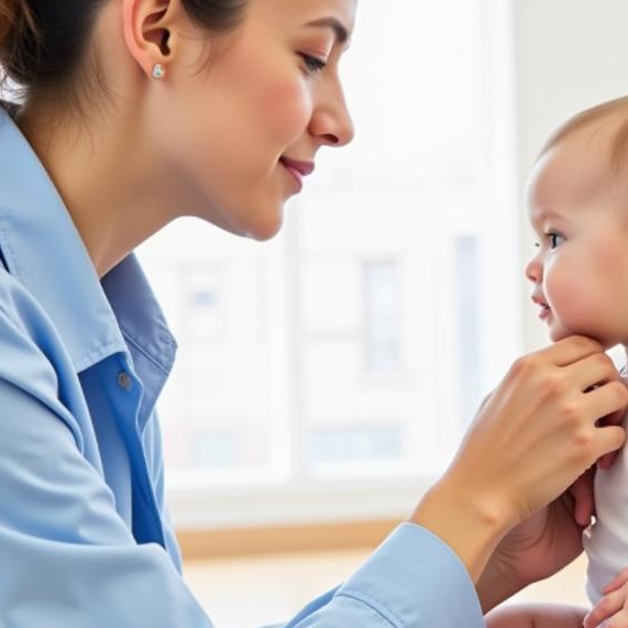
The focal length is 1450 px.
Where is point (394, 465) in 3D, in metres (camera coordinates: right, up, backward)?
(0.29, -0.55, -5.27)

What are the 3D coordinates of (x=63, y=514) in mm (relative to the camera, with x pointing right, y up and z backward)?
(-149, -119, -870)

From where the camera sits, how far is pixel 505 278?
519 cm

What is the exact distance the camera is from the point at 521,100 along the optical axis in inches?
198

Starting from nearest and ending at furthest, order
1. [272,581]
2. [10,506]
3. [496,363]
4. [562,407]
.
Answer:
1. [10,506]
2. [562,407]
3. [272,581]
4. [496,363]

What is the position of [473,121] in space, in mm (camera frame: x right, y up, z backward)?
(587, 709, -5329)

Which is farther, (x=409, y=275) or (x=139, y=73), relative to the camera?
(x=409, y=275)

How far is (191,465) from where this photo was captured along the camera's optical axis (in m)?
5.37

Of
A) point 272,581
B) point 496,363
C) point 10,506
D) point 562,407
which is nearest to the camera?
point 10,506

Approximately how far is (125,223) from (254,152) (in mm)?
156

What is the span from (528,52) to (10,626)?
14.6 ft

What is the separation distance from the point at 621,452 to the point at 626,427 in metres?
0.02

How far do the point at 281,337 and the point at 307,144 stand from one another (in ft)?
12.7

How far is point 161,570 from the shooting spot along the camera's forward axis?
890 millimetres

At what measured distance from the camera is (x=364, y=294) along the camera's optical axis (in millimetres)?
5360

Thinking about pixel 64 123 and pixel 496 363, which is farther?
pixel 496 363

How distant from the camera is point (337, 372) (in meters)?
5.36

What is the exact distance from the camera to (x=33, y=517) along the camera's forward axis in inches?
34.1

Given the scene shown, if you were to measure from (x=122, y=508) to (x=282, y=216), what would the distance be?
0.89 ft

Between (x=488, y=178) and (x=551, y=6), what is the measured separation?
673mm

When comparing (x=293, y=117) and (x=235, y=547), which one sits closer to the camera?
(x=293, y=117)

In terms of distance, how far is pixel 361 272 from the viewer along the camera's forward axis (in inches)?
210

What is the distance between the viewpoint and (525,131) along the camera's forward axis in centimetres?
505
